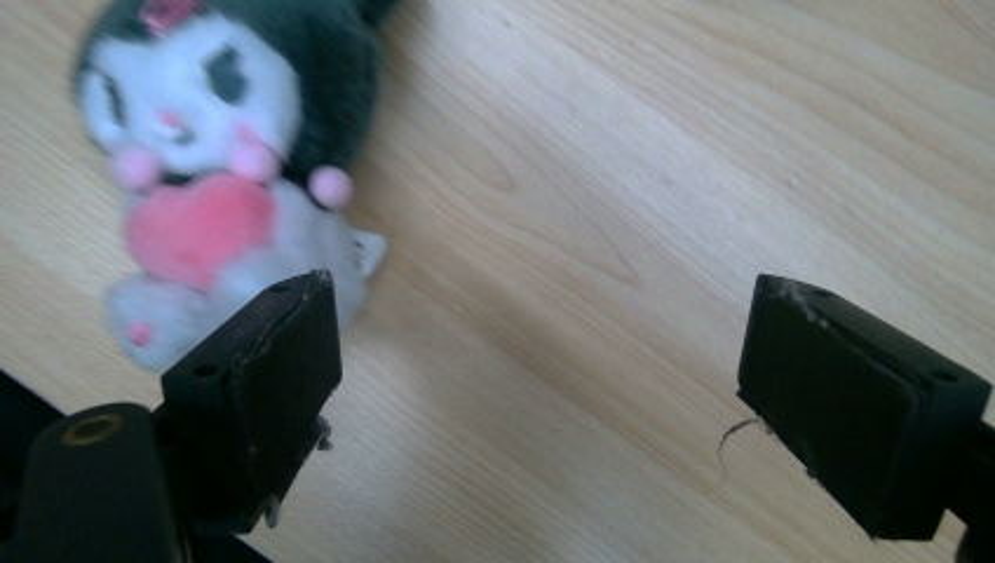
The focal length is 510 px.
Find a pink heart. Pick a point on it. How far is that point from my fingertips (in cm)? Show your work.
Where the fingertips would meet: at (537, 310), depth ≈ 11.2 cm
Pink heart: at (195, 226), depth ≈ 10.7 cm
Ahead = object depth - fingertip depth = 10.7 - 11.2 = -0.5 cm
Right of the fingertips ≈ -7.2 cm
Down from the fingertips ≈ -1.8 cm
Straight-line distance = √(ahead² + right² + down²) = √((-0.5)² + (-7.2)² + (-1.8)²) = 7.4 cm
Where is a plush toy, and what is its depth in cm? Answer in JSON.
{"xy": [226, 85], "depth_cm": 11.0}
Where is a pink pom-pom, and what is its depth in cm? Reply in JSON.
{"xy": [329, 184], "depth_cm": 12.4}
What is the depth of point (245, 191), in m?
0.111
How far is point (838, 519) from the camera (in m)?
0.159
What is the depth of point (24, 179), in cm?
15.3
